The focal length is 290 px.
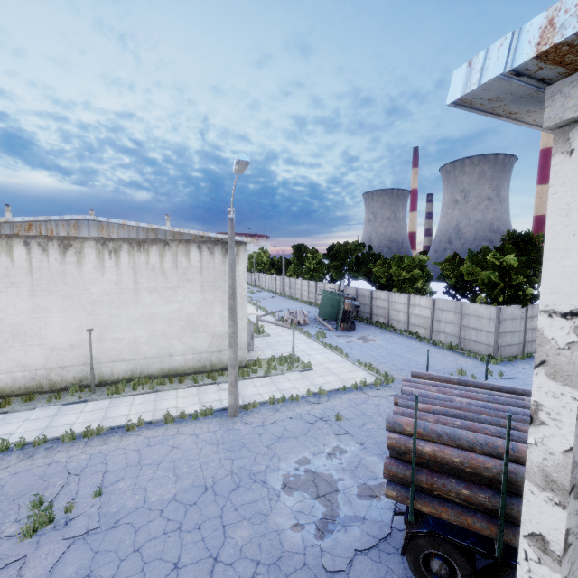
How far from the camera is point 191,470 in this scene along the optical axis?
935 cm

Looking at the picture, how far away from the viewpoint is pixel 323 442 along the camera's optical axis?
35.6 ft

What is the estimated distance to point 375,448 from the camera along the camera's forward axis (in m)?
10.5

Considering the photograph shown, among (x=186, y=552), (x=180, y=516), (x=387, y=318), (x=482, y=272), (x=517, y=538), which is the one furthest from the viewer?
(x=387, y=318)

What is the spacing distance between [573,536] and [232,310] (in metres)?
11.0

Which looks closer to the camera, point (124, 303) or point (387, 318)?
point (124, 303)

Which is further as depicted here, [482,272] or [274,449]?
[482,272]

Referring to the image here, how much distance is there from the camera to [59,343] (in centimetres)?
1479

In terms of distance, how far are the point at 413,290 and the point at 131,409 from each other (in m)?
27.3

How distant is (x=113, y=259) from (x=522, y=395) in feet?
57.9

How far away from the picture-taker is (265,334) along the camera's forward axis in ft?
89.1

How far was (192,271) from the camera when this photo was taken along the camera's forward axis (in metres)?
16.8

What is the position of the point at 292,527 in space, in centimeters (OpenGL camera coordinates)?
(8, -608, -736)

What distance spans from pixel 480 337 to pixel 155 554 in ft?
74.4

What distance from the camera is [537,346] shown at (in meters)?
2.41

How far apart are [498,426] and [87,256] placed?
17.7 meters

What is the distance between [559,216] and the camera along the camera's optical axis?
225cm

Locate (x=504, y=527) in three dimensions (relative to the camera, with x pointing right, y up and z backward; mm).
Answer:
(3759, -4168, -5043)

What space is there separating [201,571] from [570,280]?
27.9 ft

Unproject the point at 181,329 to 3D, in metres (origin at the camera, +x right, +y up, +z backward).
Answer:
(-6.29, -2.34, -16.84)

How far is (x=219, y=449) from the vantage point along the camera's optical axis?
34.2 feet

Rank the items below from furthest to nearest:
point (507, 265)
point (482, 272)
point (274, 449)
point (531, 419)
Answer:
point (482, 272) > point (507, 265) > point (274, 449) > point (531, 419)

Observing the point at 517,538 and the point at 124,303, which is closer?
the point at 517,538
